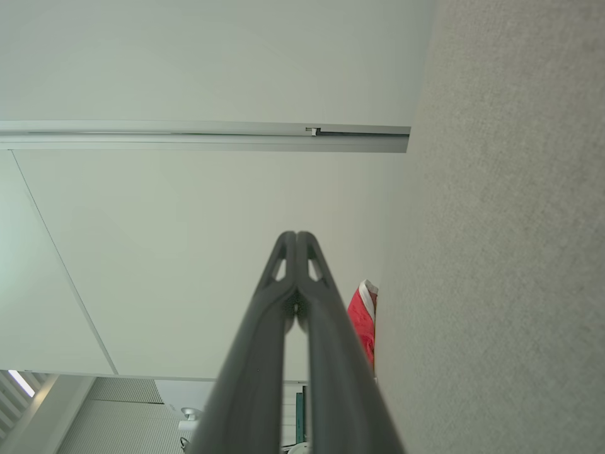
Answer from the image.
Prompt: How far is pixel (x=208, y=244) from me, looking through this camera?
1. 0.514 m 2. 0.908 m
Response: 2

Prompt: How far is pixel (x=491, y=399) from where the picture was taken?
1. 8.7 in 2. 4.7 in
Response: 1

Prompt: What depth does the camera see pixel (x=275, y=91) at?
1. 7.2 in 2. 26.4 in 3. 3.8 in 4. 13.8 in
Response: 2

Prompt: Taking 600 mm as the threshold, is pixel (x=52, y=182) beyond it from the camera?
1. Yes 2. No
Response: 1

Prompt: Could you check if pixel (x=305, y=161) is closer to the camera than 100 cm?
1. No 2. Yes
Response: 2

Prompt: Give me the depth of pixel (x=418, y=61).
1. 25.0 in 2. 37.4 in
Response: 1

